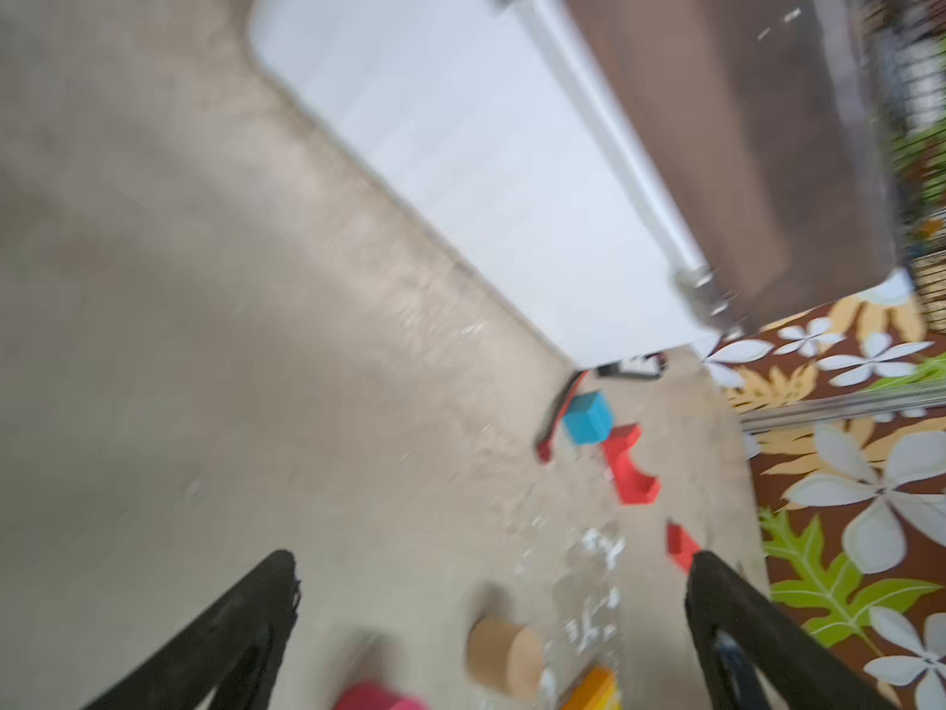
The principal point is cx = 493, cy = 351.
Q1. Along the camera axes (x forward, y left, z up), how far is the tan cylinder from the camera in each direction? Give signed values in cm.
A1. [19.5, -0.6, -13.6]

